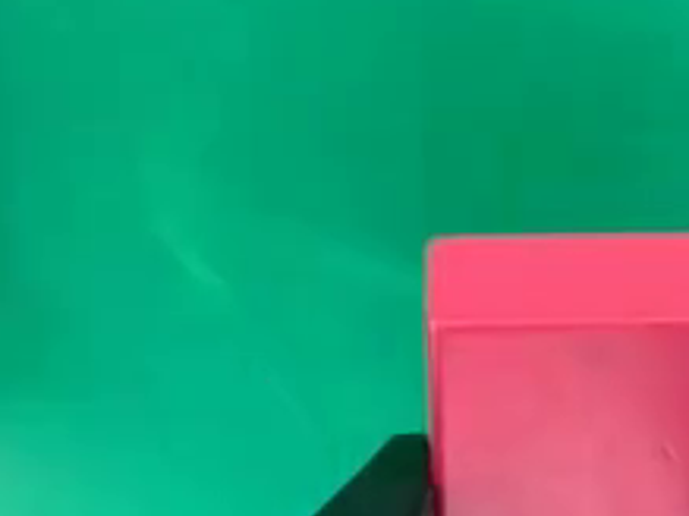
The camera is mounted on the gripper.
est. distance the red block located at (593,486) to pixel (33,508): 4.4 inches
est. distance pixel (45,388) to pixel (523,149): 3.3 inches
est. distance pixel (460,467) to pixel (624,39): 2.6 inches
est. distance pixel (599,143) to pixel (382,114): 1.2 inches
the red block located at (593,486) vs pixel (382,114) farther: pixel (382,114)
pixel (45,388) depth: 6.4 inches
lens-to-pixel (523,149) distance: 5.4 inches
